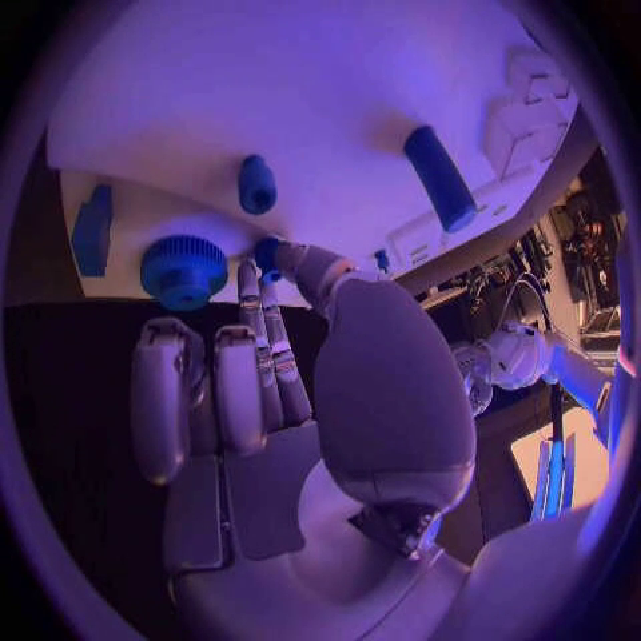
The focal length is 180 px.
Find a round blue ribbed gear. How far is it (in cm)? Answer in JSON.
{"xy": [183, 269], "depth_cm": 9.0}
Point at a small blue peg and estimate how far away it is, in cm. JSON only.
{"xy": [266, 250], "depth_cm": 11.9}
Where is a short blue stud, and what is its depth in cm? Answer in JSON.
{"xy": [255, 183], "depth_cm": 5.1}
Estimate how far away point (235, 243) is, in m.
0.11
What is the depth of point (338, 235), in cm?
14.1
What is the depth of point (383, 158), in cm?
7.2
